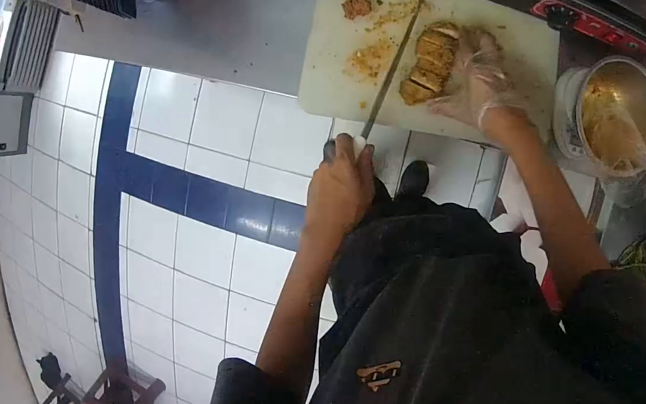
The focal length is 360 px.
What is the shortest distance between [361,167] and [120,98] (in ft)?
4.93

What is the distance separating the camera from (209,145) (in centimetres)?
145.4

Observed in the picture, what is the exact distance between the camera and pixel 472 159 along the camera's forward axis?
4.435 feet

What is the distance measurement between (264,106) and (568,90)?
113.1 cm

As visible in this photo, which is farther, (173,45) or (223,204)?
(223,204)

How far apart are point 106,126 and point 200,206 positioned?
0.64 meters

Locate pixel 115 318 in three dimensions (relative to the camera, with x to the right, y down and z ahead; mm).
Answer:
(-1214, 692, 1769)

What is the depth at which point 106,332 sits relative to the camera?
1809 millimetres

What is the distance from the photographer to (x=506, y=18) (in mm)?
453

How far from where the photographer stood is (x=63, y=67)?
4.778 ft

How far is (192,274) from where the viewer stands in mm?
1580

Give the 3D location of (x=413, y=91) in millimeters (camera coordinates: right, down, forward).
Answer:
(124, -154, 477)

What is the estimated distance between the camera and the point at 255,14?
52.1cm

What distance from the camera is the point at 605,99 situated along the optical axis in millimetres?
411

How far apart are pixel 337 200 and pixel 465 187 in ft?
3.28

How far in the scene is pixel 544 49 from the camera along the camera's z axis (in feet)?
1.49

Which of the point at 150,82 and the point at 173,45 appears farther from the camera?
the point at 150,82

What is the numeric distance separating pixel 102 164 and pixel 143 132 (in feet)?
1.01

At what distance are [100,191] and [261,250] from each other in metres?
0.89

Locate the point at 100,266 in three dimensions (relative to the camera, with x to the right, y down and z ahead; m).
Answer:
(-1.219, 0.376, 1.681)
